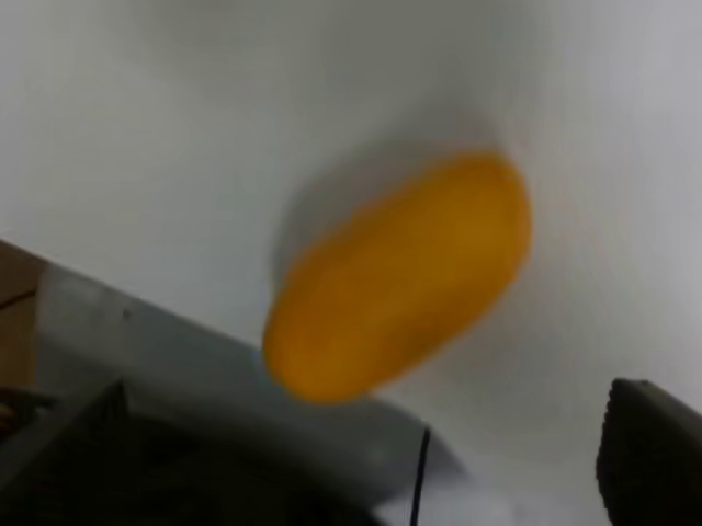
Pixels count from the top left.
If I'm looking through this camera, how far away is the surface at column 505, row 350, in cm? Reply in plain English.
Answer: 28.2 centimetres, roughly.
How far into the scene is the surface at column 482, row 339, counting from the camera, in cm? Reply in plain English.
Answer: It's about 28.4 centimetres away.
is the surface at column 134, row 138 further away than 63 centimetres from cam
Reply YES or NO.
Answer: NO
